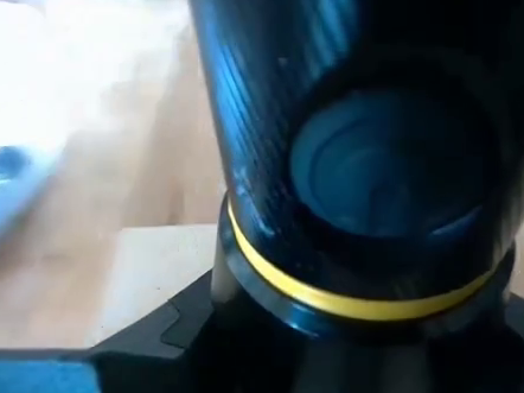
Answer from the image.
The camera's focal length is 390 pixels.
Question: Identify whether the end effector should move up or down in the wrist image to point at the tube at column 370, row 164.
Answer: Up

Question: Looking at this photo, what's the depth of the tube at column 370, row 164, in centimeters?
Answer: 4.8 cm

